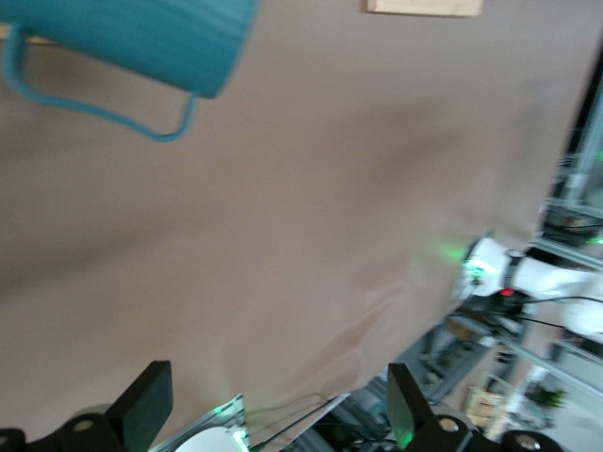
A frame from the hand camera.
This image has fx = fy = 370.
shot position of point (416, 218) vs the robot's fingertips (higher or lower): Higher.
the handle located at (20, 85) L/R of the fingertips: Left.
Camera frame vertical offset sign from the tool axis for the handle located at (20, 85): Up.
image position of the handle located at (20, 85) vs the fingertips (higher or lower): Higher.
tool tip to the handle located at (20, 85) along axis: 6.2 in.
